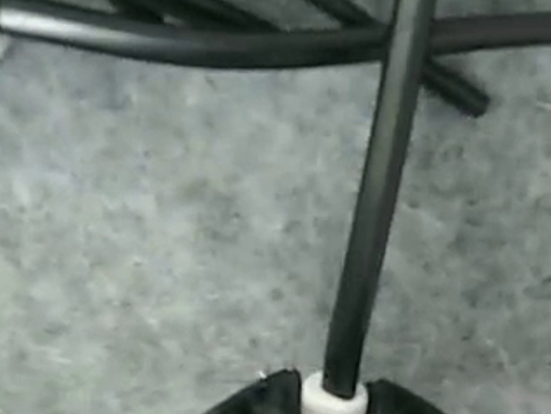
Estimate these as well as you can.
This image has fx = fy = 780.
Q1. How far into the scene is pixel x=250, y=313, counting from the camera (metres)?
A1. 0.126 m.

Q2. From where this photo was taken, how far away is pixel x=494, y=37 (metres)?
A2. 0.101 m.

Q3. How far from the camera would you say pixel x=147, y=140 is (metres)?
A3. 0.120 m.

Q4. Any idea how far pixel x=250, y=313 is from pixel x=201, y=77 (metres)?
A4. 0.037 m.

Q5. camera to pixel x=201, y=77 distance pls
Measure in metres.
A5. 0.116 m.

